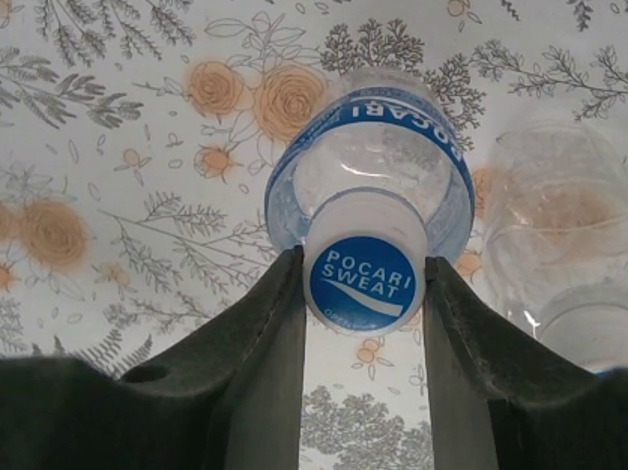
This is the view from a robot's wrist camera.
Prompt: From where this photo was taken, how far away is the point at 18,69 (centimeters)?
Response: roughly 32.7 cm

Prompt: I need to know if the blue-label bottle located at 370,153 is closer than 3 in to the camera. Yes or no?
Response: no

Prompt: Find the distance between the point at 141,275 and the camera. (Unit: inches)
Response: roughly 14.2 in

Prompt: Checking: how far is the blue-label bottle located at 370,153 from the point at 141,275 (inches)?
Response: roughly 9.1 in

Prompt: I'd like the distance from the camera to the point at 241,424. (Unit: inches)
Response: roughly 2.5 in

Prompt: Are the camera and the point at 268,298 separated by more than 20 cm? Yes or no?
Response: no

